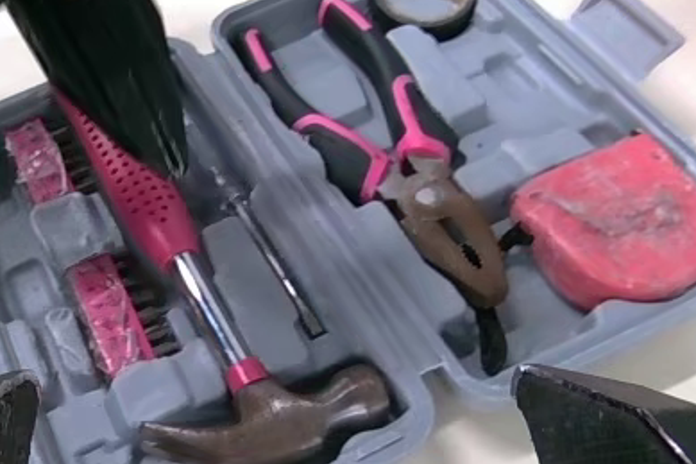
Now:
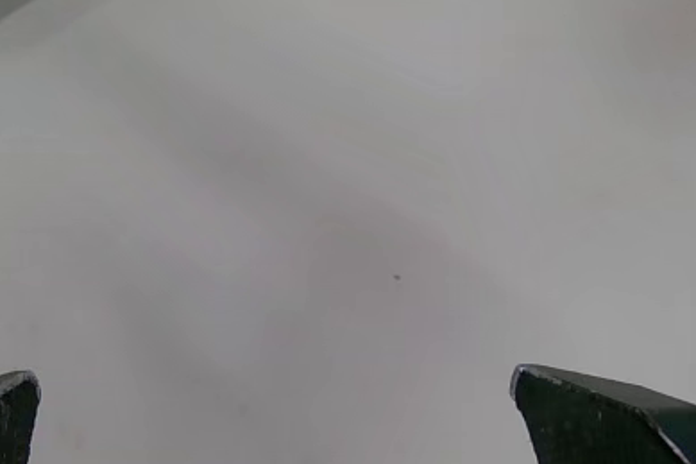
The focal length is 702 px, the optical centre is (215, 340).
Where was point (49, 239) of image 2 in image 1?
out of view
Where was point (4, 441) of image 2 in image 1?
on the gripper
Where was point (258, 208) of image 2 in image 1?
out of view
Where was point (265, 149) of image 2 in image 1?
out of view
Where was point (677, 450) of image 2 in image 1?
on the gripper
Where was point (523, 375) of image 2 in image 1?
on the gripper
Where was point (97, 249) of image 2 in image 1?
out of view
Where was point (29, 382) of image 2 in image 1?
on the gripper
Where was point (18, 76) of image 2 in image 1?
out of view
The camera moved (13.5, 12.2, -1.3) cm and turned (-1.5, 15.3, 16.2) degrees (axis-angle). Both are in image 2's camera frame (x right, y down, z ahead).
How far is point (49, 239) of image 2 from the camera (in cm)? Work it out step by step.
In image 1: out of view, so can't triangulate
Depth by eye ≈ 20.8 cm
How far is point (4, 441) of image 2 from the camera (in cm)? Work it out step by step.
In image 1: it moves with the camera, so can't triangulate
Depth by eye ≈ 8.8 cm
